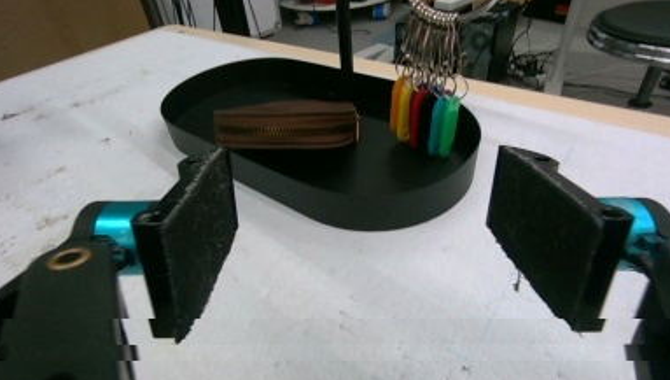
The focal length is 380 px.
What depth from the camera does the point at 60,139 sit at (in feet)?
1.25

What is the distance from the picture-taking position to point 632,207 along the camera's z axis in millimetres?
81

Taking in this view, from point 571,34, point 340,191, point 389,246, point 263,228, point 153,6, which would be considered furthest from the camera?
point 153,6

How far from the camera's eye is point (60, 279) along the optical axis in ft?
0.21

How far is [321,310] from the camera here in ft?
0.66

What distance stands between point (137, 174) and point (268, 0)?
94.40 inches

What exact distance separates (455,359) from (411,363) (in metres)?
0.02

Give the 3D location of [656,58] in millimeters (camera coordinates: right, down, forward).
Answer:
(645, -263, 763)

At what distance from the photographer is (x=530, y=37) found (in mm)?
2209

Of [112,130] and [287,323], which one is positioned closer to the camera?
[287,323]

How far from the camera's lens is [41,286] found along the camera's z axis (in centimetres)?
6.1

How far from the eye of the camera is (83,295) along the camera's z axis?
0.197 feet

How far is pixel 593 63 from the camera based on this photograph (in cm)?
187.8

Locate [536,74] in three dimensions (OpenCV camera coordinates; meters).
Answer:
(0.950, -0.545, 1.796)

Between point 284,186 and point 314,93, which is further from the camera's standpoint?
point 314,93

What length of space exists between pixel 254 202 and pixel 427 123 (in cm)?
14.0

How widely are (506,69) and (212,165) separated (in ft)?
6.46

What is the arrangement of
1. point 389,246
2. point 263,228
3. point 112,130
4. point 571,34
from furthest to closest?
point 571,34
point 112,130
point 263,228
point 389,246

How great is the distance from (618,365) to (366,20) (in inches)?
113.23

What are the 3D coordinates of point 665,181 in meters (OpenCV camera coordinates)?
(0.223, -0.006, 0.256)

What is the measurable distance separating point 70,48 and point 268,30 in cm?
118.8

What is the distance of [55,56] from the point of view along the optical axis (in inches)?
63.00

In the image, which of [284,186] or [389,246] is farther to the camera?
[284,186]
